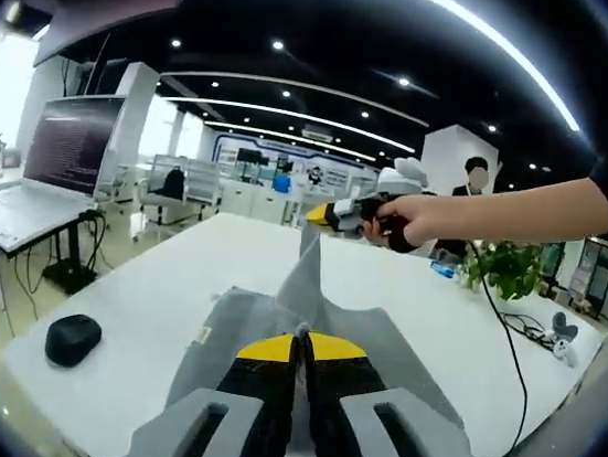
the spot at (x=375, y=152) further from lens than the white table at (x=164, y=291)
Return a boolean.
true
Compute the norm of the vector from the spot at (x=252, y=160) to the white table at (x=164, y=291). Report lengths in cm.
518 centimeters
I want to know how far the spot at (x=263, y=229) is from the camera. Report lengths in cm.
107 centimeters
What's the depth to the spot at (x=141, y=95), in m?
2.96 meters
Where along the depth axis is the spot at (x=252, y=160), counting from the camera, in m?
5.18 meters
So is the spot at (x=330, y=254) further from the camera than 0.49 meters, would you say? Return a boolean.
true
